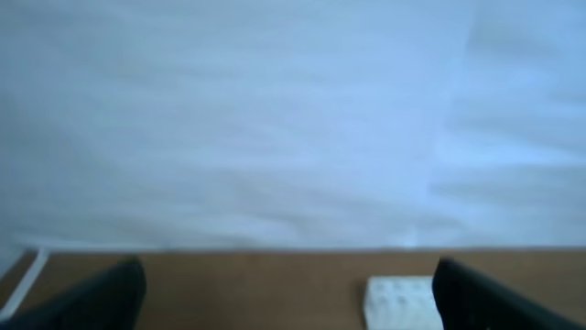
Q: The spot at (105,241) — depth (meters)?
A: 0.654 m.
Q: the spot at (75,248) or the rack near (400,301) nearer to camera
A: The rack near (400,301).
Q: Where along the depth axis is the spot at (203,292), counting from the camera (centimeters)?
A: 57.4 cm.
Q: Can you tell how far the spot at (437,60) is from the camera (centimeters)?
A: 42.4 cm.
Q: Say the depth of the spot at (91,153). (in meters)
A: 0.528 m.
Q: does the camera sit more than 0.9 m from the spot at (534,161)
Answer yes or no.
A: No.
